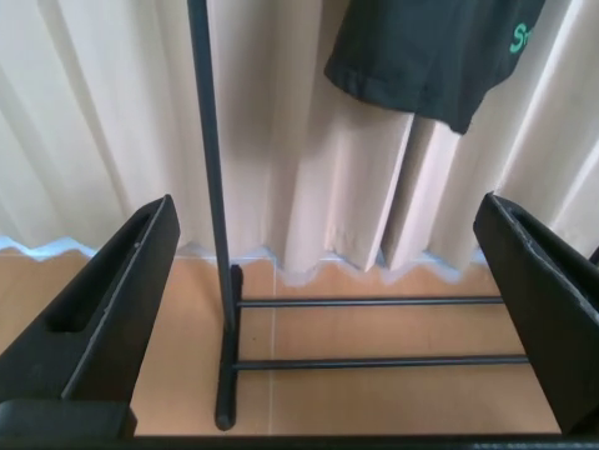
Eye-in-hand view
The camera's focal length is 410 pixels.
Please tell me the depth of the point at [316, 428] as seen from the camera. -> 82.5 cm
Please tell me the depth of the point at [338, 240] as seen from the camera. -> 111.4 cm
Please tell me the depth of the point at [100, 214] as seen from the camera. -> 105.6 cm
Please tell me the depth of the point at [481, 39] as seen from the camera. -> 57.1 cm
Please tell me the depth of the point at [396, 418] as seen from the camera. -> 85.3 cm
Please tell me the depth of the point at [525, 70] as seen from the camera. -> 75.6 cm
